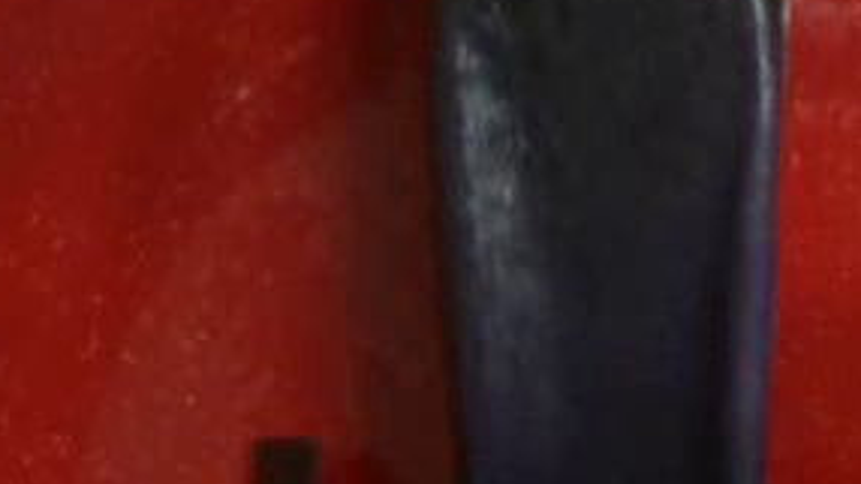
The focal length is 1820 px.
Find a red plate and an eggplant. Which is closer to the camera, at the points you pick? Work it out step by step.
Red plate: at (91, 199), depth ≈ 22.7 cm
Eggplant: at (606, 257), depth ≈ 19.2 cm
Comparison: 19.2 < 22.7
Answer: eggplant
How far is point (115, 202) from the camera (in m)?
0.228
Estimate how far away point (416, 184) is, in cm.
22.7
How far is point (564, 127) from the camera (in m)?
0.192
